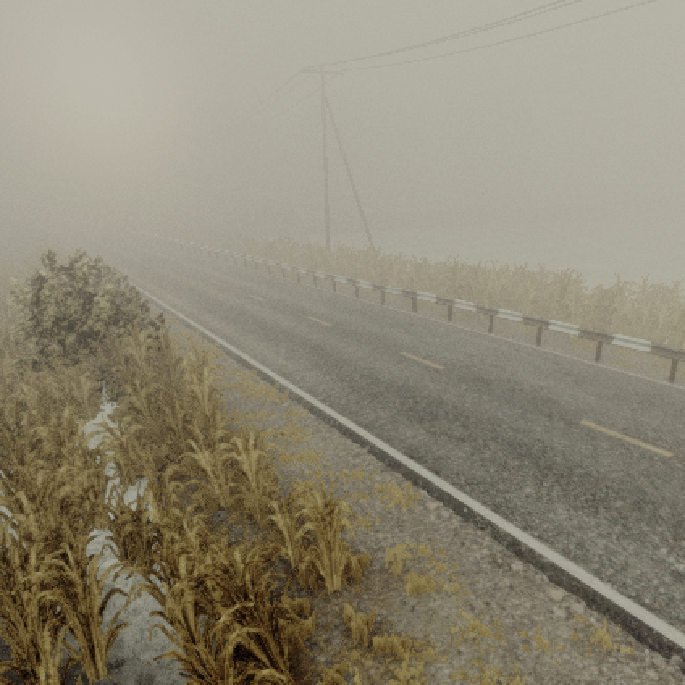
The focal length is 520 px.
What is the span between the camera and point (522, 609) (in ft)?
19.7

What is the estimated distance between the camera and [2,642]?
6.28 m

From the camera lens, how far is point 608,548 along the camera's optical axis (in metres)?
6.68

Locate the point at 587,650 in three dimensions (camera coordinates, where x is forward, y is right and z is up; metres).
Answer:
(5.42, 2.69, -3.39)

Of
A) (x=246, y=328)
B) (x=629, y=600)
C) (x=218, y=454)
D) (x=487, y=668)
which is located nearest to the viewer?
(x=487, y=668)

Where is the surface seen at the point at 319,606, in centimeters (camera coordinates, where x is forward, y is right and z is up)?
(625, -29, -330)

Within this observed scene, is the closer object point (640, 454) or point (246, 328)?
point (640, 454)

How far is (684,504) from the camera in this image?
7.39 metres

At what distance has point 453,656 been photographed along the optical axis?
5.44 m

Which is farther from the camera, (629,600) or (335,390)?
(335,390)

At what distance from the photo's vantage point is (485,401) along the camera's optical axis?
37.3 ft

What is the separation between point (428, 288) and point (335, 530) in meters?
16.7

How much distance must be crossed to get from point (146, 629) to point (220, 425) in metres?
3.73

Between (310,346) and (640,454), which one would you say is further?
(310,346)

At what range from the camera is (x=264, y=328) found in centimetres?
1861

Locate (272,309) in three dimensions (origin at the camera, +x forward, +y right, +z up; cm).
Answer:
(2146, -288, 131)

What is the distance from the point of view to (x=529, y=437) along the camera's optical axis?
968 centimetres

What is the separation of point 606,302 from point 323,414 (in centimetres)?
1119

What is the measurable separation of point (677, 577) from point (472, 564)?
2461 mm

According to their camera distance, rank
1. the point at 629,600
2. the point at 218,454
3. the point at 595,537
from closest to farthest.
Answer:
the point at 629,600, the point at 595,537, the point at 218,454
